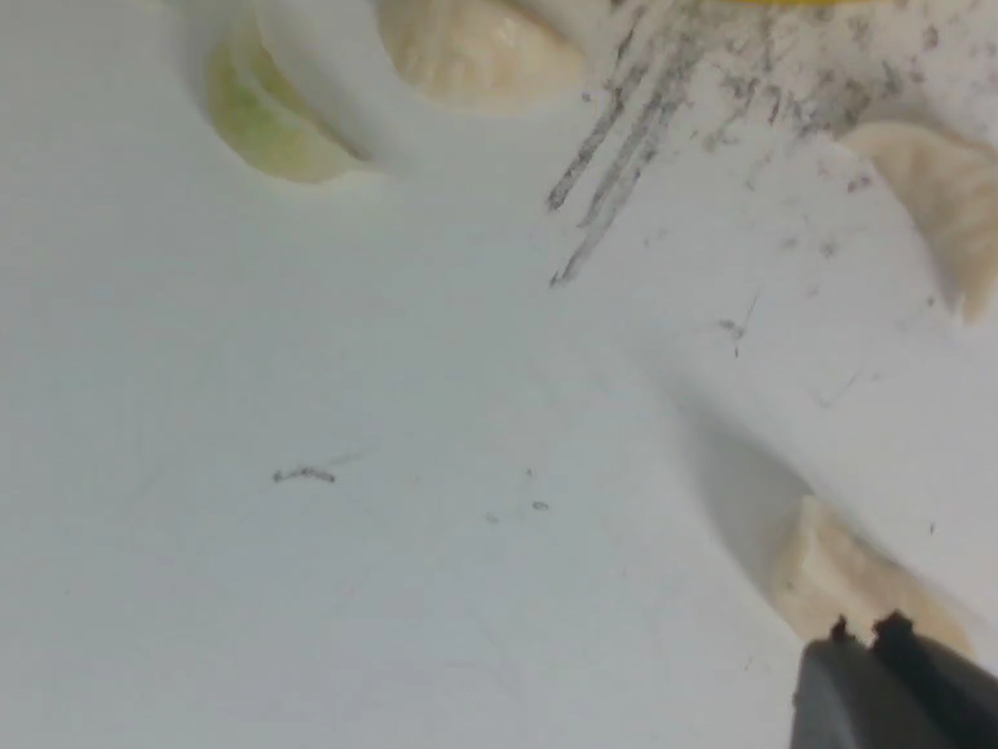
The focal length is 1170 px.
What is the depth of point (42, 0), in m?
0.334
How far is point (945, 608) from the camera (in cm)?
31.0
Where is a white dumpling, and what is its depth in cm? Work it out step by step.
Pixel: (477, 54)
Endpoints: (382, 1), (551, 95)
Apparent size = √((551 − 382)² + (95 − 1)²) = 193 px
Physical size ≈ 5.3 cm
Distance from the camera = focal length × physical size ÷ apparent size = 1170 × 5.3 ÷ 193 = 32.1 cm
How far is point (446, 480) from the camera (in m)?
0.316
